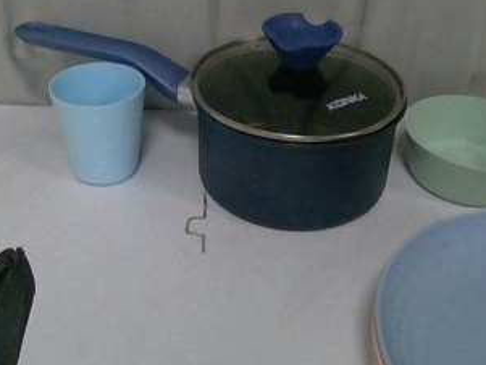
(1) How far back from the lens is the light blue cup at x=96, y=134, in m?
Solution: Estimated at 0.50 m.
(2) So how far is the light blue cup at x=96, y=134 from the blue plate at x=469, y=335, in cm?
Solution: 30 cm or so.
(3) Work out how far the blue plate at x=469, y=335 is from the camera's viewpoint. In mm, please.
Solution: 399 mm or so.
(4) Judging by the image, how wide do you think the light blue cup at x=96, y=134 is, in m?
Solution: 0.06 m wide.
